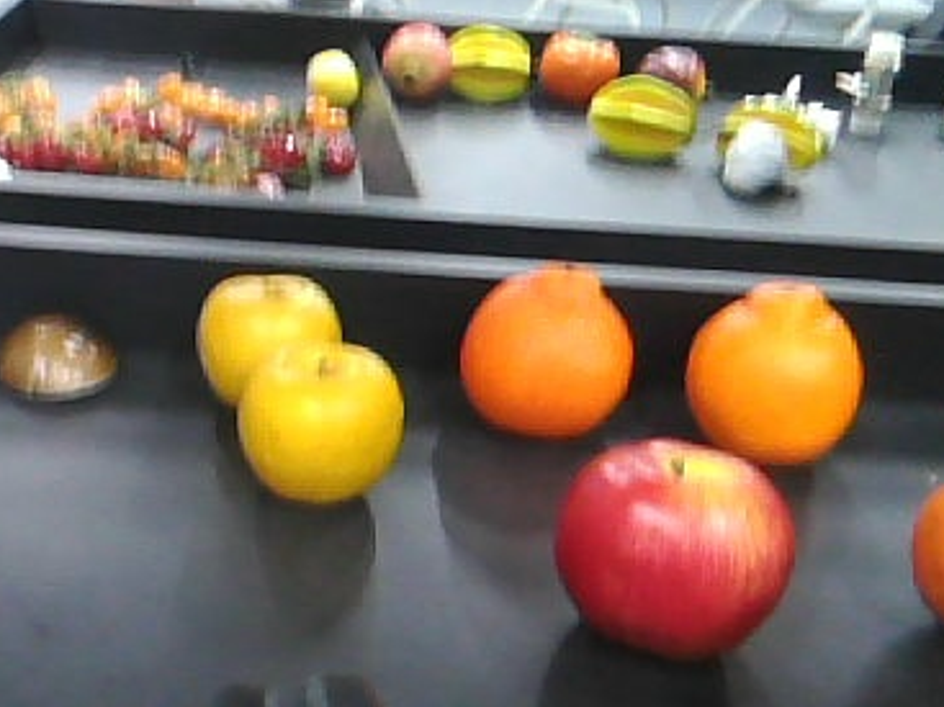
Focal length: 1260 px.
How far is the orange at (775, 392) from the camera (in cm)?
72.3
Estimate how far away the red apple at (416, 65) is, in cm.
144.7
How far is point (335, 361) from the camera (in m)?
0.645
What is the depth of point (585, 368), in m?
0.696
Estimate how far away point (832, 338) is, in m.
0.700
